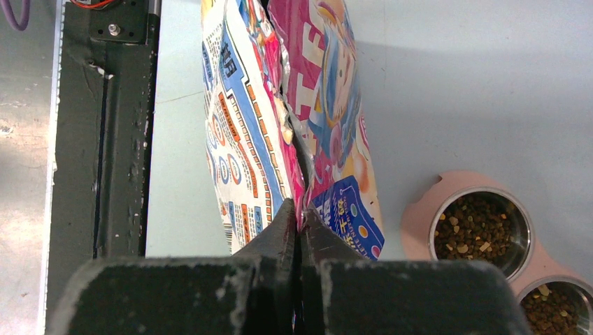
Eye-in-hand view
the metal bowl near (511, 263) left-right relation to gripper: right
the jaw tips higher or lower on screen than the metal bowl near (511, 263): higher
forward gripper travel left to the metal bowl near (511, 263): 65 mm
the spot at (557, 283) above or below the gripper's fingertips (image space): below
